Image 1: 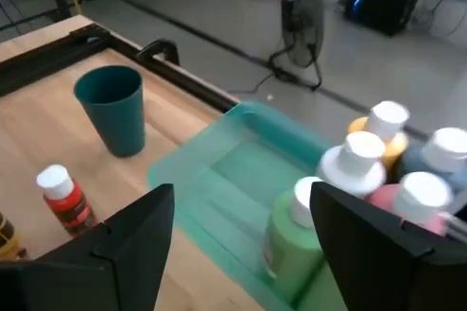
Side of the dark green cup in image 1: left.
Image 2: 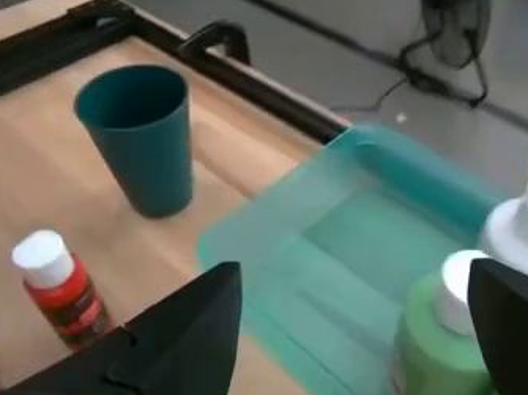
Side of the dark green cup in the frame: left.
